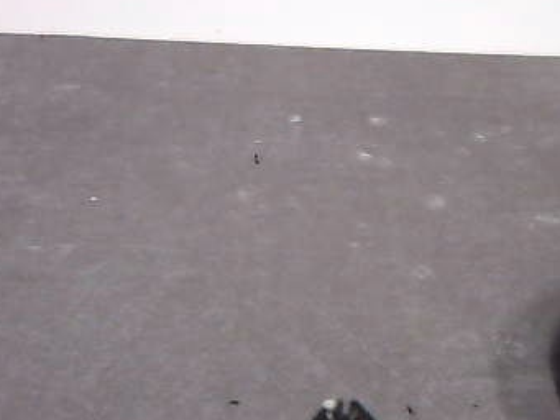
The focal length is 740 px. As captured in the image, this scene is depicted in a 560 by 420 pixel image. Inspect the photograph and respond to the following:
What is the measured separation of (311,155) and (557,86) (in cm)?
28.9

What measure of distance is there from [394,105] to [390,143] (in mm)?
82

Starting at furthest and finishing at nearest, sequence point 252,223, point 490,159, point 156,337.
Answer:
1. point 490,159
2. point 252,223
3. point 156,337

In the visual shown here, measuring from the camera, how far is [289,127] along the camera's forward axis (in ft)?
1.880

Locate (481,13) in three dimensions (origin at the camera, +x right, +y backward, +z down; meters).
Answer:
(0.201, -0.749, -0.195)

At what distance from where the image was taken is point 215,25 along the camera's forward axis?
755 millimetres

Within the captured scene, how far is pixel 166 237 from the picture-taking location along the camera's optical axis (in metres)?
0.421

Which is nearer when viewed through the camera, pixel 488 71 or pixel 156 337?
pixel 156 337

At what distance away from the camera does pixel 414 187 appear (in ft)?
1.599

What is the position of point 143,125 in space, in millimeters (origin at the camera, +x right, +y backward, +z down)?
(-99, -566, -61)

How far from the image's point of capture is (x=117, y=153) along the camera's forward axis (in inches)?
20.43

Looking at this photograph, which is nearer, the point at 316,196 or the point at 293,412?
the point at 293,412

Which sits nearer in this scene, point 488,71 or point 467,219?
point 467,219

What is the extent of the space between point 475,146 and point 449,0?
24.7cm

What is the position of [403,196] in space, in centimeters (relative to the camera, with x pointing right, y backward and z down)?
(7.9, -47.7, -0.9)

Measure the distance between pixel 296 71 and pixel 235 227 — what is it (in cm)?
29.3

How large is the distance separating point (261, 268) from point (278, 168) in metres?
0.128

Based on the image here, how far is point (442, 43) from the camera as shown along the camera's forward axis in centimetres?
76.2

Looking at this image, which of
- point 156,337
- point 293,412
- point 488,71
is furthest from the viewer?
point 488,71

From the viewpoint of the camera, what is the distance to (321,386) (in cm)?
31.3

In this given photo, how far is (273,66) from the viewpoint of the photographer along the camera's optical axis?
0.703 metres

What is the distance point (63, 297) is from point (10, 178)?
5.61 inches

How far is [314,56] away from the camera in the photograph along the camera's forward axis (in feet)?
2.409
